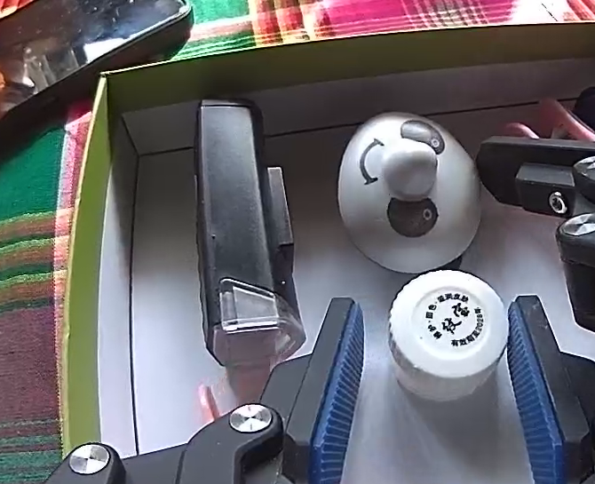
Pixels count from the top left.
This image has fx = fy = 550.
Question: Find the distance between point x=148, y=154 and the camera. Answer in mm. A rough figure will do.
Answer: 167mm

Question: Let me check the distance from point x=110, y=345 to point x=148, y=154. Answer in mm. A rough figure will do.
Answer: 67mm

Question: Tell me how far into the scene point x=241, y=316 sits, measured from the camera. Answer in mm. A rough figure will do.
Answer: 111mm

